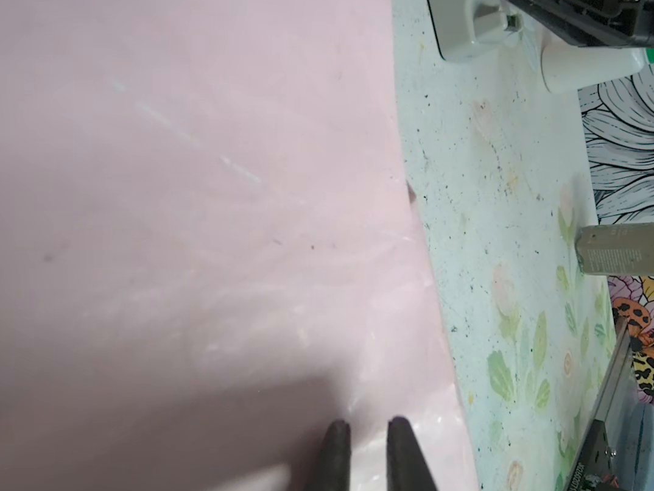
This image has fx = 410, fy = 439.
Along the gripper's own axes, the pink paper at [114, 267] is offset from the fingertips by 3.7 cm left, 5.3 cm up and 1.0 cm back.
